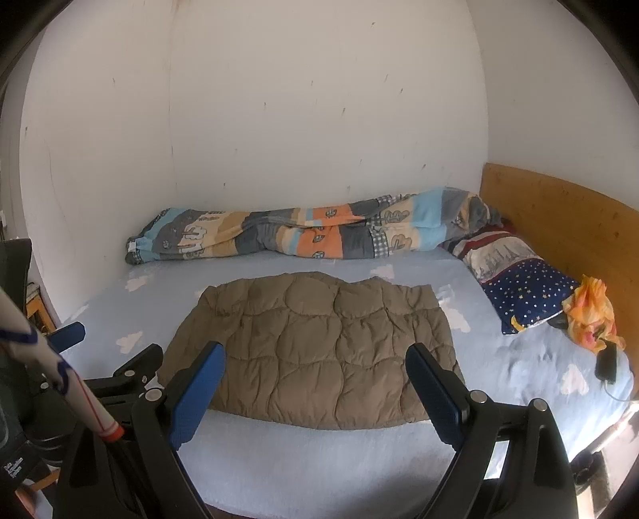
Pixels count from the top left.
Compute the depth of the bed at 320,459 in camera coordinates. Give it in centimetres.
29.8
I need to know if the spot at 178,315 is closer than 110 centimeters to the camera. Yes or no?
Yes.
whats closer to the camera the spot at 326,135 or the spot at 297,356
spot at 297,356
